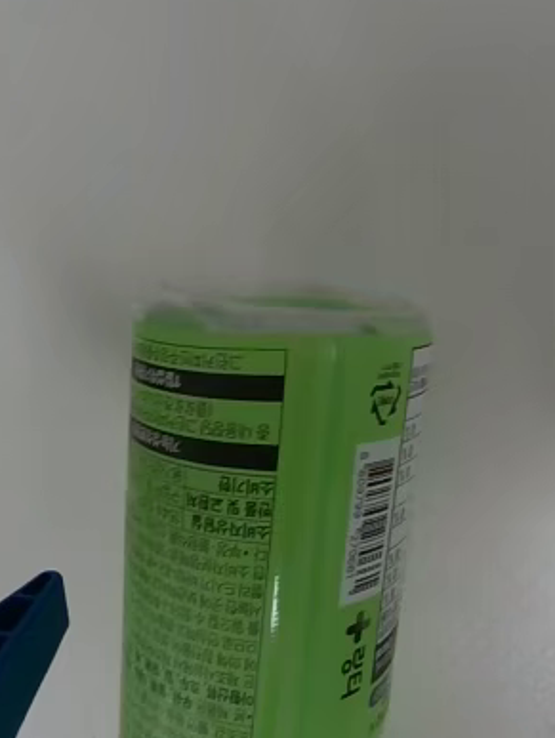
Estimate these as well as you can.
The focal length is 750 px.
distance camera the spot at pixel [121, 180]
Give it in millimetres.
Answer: It's 205 mm away.
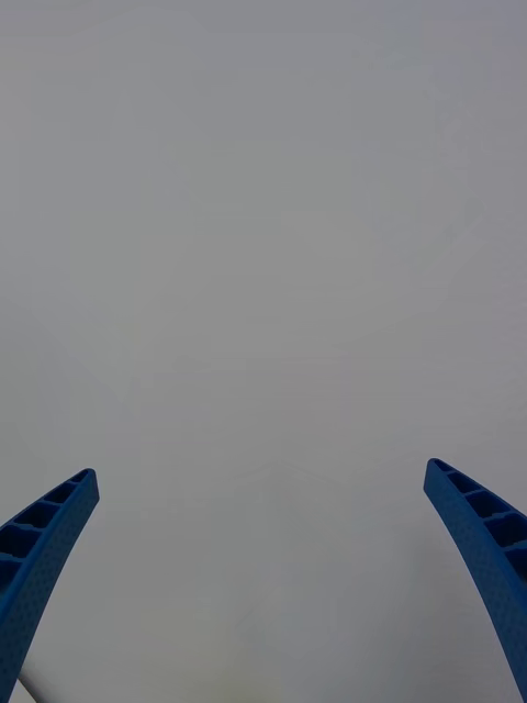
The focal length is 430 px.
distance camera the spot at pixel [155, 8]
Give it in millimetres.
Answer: It's 327 mm away.
